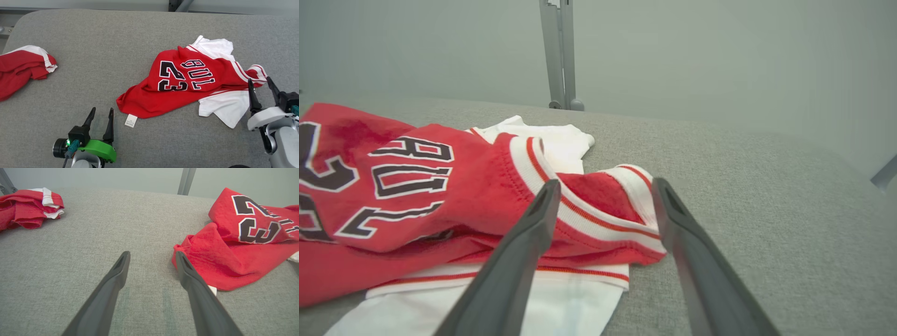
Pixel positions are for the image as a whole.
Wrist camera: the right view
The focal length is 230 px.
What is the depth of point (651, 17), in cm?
47.9
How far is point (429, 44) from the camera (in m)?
0.570
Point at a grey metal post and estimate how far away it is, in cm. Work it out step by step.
Location: (560, 53)
Edge pixels: (545, 56), (574, 54)
Size in the image = sqrt((574 - 545)^2 + (56 - 54)^2) = 29 px
Physical size: about 7.4 cm
Distance = focal length * physical size / size in the image = 230 * 7.4 / 29 = 58.7 cm
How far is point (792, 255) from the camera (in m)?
0.175
